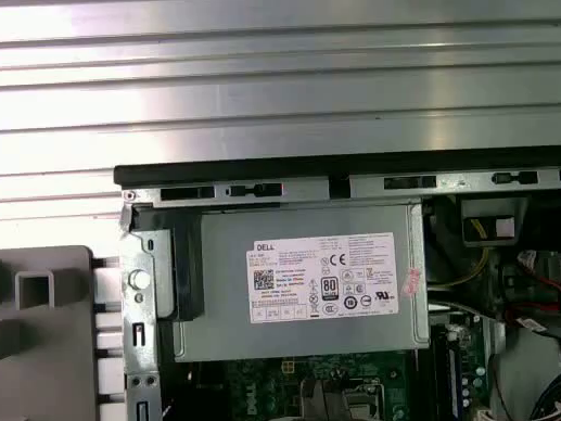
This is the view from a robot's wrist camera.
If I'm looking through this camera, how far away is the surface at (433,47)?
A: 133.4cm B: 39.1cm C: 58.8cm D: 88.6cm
B
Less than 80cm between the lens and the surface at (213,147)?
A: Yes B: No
A
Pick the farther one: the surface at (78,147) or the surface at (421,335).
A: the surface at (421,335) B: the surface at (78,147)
B
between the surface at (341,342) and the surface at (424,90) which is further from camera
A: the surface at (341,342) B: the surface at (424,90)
B
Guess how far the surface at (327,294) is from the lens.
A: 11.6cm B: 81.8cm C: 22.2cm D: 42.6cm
C
